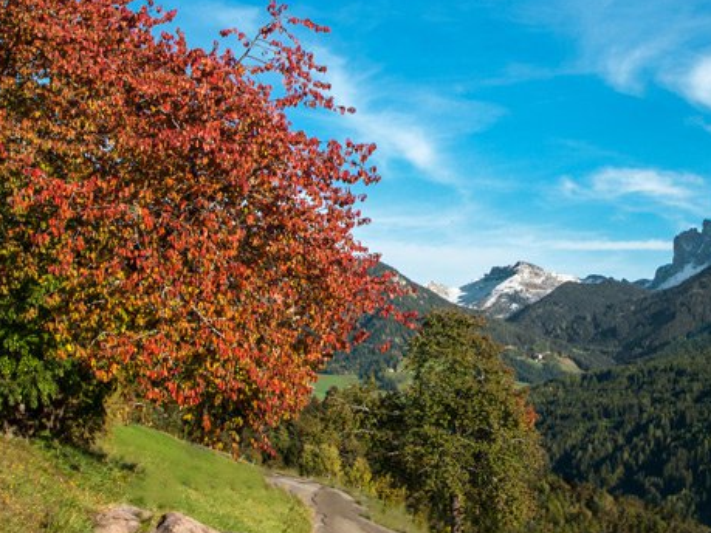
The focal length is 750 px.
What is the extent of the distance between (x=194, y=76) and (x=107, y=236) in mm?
4192

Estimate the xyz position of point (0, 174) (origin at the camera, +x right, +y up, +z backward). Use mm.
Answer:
(-6265, 1777, -14818)

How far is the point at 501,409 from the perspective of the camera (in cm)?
4741

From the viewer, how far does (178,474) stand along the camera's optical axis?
42.3m

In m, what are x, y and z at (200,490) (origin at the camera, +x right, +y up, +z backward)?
(-6.99, -10.37, -39.64)

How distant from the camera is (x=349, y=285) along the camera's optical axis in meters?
15.4

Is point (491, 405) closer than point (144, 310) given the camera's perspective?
No

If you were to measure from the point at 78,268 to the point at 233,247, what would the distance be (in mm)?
2736

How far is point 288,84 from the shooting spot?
16.6 meters

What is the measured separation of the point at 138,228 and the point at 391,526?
53324 mm

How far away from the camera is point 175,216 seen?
14784mm

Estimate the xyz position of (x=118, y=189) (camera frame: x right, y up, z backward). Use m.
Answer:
(-4.11, 1.45, -14.28)

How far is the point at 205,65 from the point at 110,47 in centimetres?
199

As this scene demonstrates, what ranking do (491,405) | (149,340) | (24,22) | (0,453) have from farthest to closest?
(491,405), (0,453), (24,22), (149,340)

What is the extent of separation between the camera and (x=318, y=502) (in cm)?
7163

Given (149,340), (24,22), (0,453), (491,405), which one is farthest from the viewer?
(491,405)

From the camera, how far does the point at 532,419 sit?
50.3 meters

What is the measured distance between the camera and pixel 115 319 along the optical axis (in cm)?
1406

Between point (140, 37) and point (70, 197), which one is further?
point (140, 37)

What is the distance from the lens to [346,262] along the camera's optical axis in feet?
51.3

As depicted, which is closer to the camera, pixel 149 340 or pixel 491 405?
pixel 149 340

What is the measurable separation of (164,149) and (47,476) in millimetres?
10547

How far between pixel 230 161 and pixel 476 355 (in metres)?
37.9
